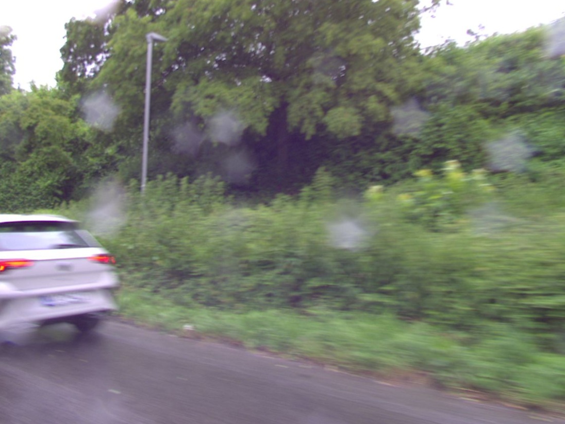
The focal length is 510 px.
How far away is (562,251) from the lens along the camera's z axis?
222 inches

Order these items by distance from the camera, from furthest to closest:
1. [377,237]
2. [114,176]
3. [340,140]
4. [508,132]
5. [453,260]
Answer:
[114,176] → [340,140] → [508,132] → [377,237] → [453,260]

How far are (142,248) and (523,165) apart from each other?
404 inches

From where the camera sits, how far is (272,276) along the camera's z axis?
7.14 m

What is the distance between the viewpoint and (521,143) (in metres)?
12.8

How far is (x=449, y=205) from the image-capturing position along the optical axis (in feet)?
24.9

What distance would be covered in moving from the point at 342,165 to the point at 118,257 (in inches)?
436

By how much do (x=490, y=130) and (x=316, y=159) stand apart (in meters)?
4.96

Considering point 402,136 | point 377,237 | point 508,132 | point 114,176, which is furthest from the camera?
point 114,176

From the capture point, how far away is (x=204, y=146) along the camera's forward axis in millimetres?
24523

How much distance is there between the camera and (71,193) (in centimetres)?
2526

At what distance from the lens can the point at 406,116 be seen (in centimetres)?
1448

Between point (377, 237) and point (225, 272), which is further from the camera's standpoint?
point (225, 272)

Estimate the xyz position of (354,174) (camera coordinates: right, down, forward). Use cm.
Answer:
(203, -103, 1498)

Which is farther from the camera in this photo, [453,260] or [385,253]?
[385,253]

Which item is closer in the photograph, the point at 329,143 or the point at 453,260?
the point at 453,260

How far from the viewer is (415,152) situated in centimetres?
1450

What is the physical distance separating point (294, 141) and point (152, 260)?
16.8 meters

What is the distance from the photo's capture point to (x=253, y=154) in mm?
20990

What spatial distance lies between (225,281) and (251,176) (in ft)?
33.9

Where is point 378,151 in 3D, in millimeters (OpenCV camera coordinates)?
(2706, -1684, 15091)

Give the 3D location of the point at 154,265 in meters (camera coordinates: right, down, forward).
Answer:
(-1.30, 0.53, 5.11)

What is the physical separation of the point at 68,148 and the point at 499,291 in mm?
23972
